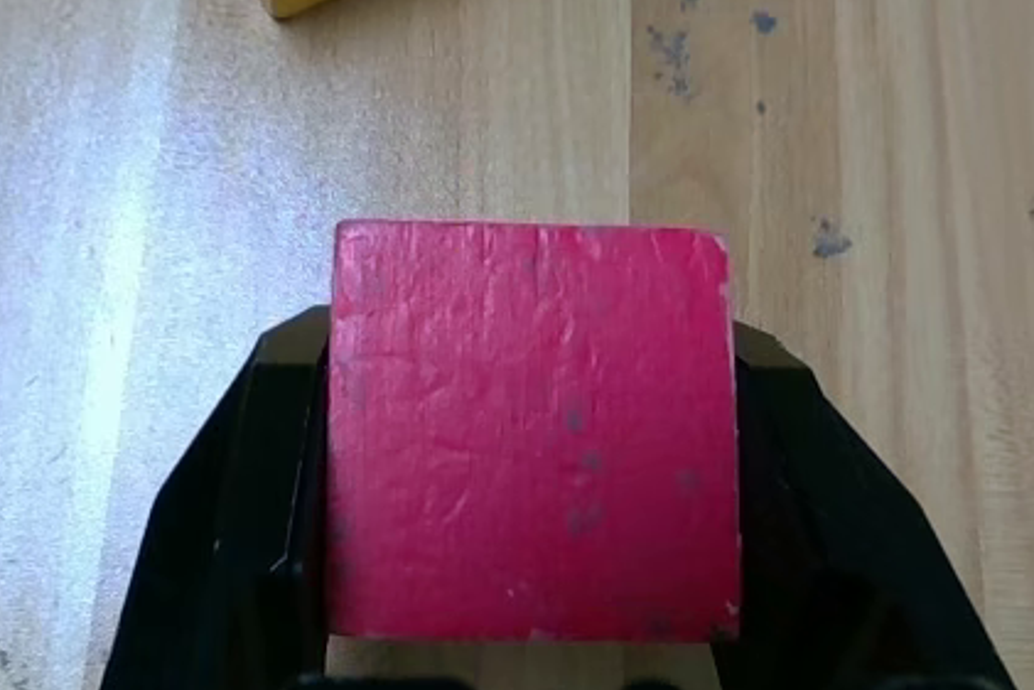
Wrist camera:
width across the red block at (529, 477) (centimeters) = 4.2
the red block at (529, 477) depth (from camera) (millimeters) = 100
